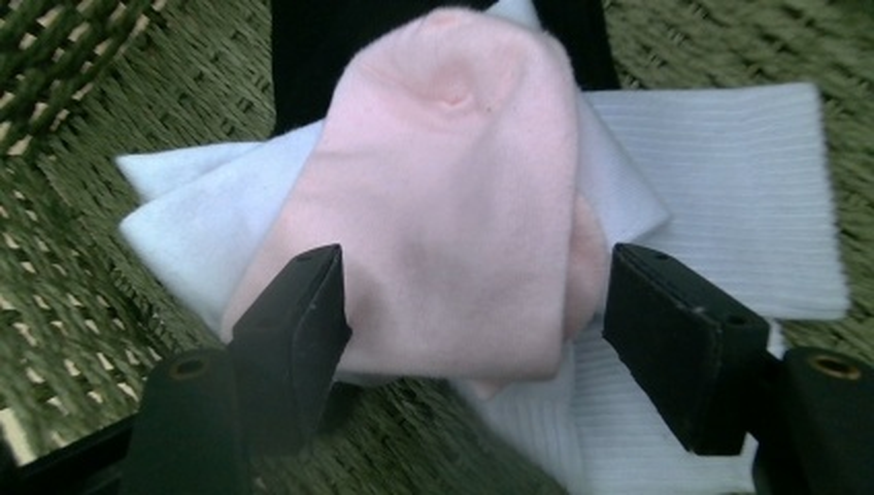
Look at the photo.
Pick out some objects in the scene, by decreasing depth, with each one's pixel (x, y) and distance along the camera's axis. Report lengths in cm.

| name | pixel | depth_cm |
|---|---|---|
| black cloth | [314, 42] | 16.4 |
| white ribbed cloth | [734, 186] | 13.0 |
| pink baby hat | [444, 163] | 11.7 |

